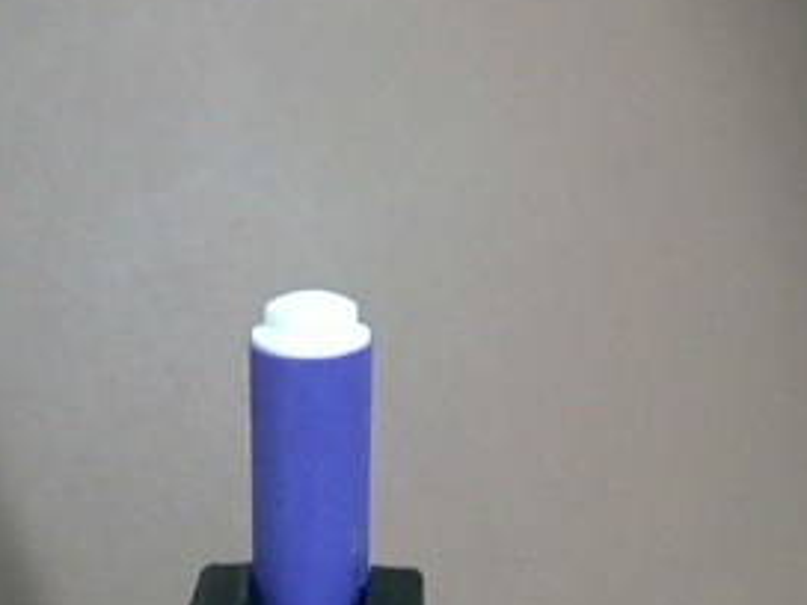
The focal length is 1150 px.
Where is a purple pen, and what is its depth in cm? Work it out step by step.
Position in the image: (315, 342)
Endpoints: (259, 597), (360, 597)
Size in pixels = 360 − 259 = 101 px
Actual size ≈ 1.3 cm
Distance = focal length × actual size ÷ size in pixels = 1150 × 1.3 ÷ 101 = 14.8 cm
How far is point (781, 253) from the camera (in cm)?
46.5
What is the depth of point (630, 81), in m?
0.46
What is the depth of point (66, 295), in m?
0.39
